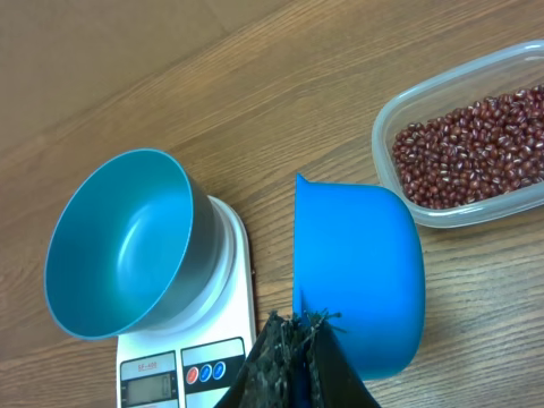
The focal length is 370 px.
(1) If this photo were mirrored left to right, would the part of the white scale at (x=180, y=358) end up on the left half?
(A) yes
(B) no
Solution: (B)
(2) Starting from the middle of the photo, should the arm slide left or right to touch the bright blue bowl at (x=133, y=247)?
(A) left
(B) right
Solution: (A)
